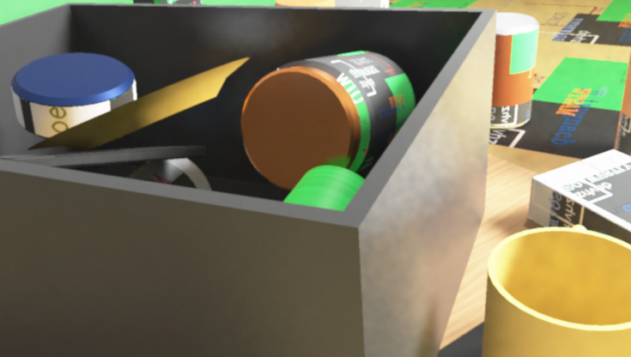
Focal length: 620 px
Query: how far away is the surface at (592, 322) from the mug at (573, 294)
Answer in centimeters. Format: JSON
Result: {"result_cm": 2.0}
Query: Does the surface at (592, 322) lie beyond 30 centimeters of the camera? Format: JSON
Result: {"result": true}
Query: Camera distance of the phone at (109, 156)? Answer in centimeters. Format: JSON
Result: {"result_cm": 40.1}
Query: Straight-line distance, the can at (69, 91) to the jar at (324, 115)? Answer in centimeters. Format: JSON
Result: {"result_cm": 18.8}
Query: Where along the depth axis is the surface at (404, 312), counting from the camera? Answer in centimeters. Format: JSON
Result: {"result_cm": 28.0}
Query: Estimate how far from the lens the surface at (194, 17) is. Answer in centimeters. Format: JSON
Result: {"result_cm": 53.2}
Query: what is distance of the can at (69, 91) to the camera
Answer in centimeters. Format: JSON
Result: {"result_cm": 42.4}
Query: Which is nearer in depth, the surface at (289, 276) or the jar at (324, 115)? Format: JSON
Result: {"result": "surface at (289, 276)"}
